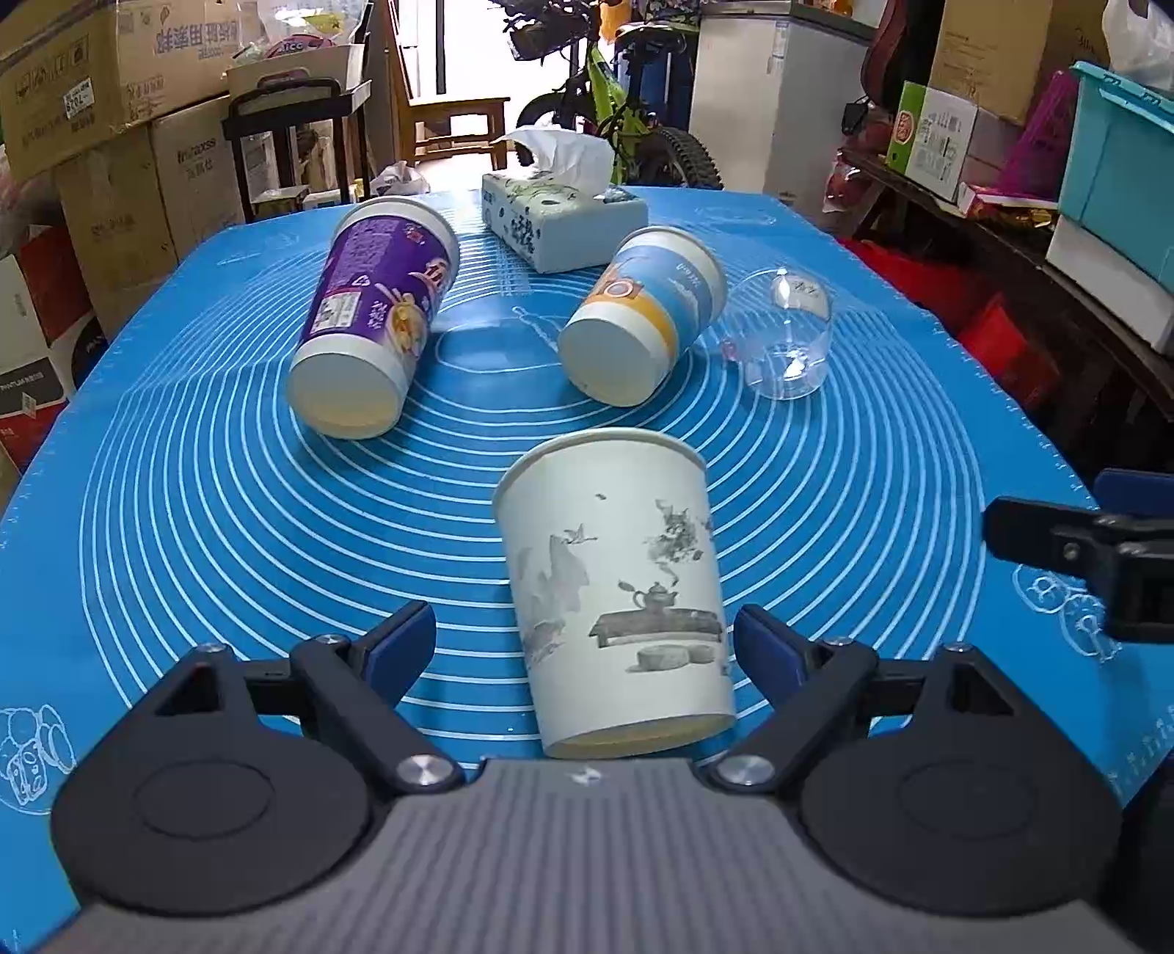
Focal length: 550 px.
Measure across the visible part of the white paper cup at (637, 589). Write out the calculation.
Physical size ≈ 5.2 cm
Endpoints: (514, 606), (718, 578)
Apparent size = √((718 - 514)² + (606 - 578)²) = 206 px
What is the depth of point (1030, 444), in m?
0.262
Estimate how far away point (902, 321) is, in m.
0.354
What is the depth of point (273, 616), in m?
0.166
